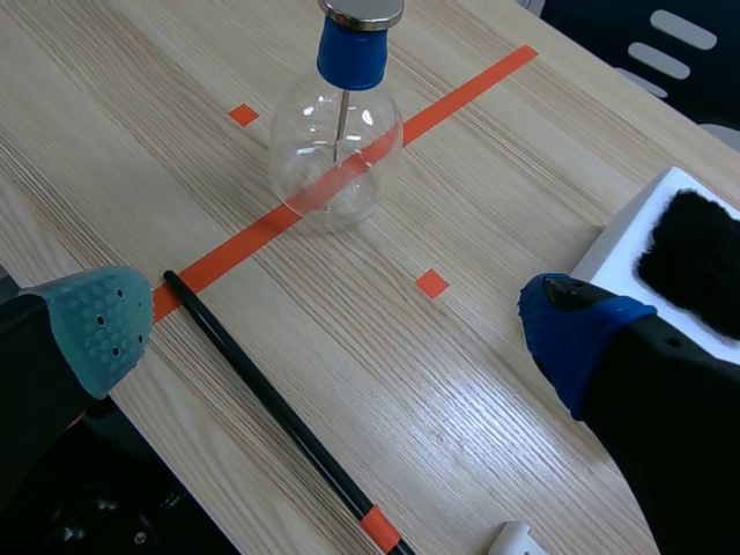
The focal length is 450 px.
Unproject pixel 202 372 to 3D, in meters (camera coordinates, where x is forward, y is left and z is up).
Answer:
(0.278, 0.108, -0.060)

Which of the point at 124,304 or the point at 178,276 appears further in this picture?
the point at 178,276

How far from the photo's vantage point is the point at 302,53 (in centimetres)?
43.6

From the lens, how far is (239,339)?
0.292 meters

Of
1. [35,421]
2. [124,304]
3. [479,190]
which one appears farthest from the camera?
[479,190]

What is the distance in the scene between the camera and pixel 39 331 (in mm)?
79

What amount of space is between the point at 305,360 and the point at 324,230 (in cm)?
10.2

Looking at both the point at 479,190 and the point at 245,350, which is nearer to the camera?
the point at 245,350

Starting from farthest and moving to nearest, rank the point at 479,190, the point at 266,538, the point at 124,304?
the point at 479,190 → the point at 266,538 → the point at 124,304

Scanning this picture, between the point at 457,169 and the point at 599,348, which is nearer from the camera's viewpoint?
the point at 599,348

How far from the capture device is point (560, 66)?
50.3cm

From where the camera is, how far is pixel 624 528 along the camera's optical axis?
0.277 m

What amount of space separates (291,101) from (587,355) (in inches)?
10.21

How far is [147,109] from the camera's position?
1.208 feet

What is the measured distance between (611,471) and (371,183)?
0.250 metres

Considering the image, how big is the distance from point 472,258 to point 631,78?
26.97 inches

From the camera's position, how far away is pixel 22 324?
76 millimetres

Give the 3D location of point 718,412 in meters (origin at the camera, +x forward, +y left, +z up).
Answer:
(0.061, -0.047, -0.019)

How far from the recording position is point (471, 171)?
1.313 ft

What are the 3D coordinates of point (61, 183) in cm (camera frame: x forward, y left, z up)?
(32.2, 22.8, 6.6)

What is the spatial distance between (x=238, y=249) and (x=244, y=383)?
0.319 ft

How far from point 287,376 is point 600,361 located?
230 mm

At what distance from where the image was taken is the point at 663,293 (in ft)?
0.872
